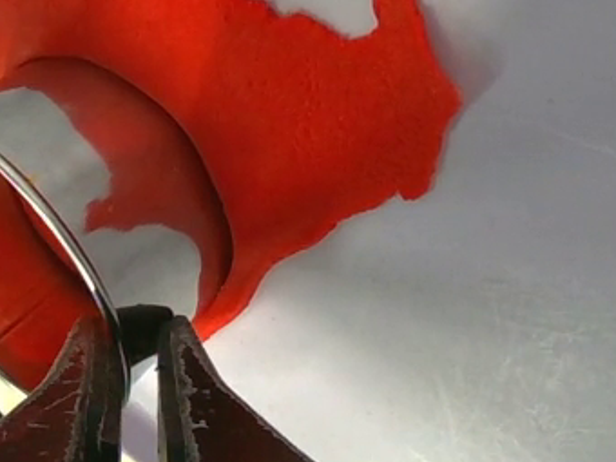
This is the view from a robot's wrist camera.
Between the spot at (24,38) and the spot at (171,403), the lens is nearest to the spot at (171,403).
In this image, the depth of the spot at (122,44) is roughly 13.7 centimeters.
The spot at (115,229) lies at roughly 12.5 centimeters from the camera.
Of the spot at (256,424) and the spot at (542,455), the one with the larger depth is the spot at (542,455).
The photo places the spot at (423,2) at a depth of 10.5 centimeters.
A string stretched from the spot at (423,2) to the spot at (24,38) would measure 8.7 centimeters.
